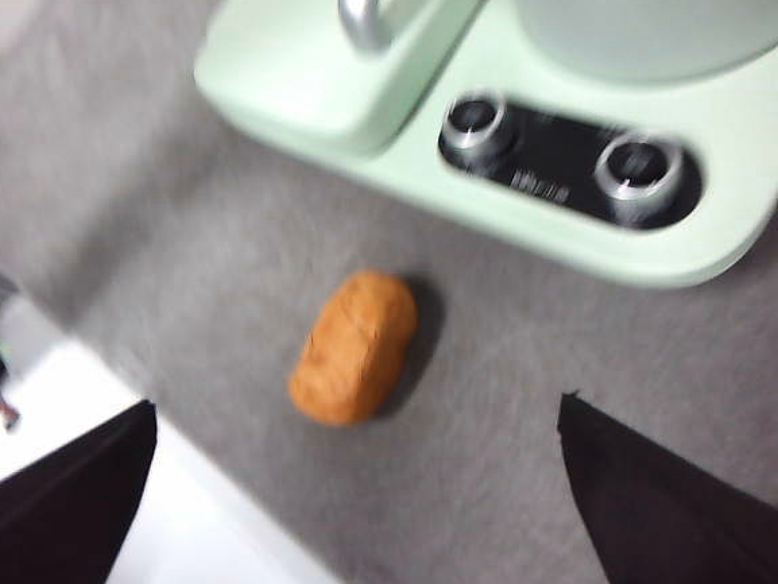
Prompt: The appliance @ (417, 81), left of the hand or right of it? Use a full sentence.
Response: For alignment with the appliance @ (417, 81), the direction of travel is right.

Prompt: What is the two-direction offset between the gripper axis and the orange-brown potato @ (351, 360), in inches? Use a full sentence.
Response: The sideways and vertical offset from the gripper's axis to the orange-brown potato @ (351, 360) is 0.2 inches left and 3.5 inches down.

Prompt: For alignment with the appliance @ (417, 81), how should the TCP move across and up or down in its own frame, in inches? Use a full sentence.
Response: The in-plane displacement from the gripper axis to the appliance @ (417, 81) amounts to 1.3 inches right and 1.9 inches up.

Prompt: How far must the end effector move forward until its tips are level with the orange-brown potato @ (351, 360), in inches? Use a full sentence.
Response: The gripper's remaining advance to be level with the orange-brown potato @ (351, 360) is 7.1 inches.

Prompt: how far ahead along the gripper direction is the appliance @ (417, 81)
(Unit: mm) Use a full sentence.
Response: In the pointing direction, the distance still to close between the jaws and the appliance @ (417, 81) is 257 millimeters.

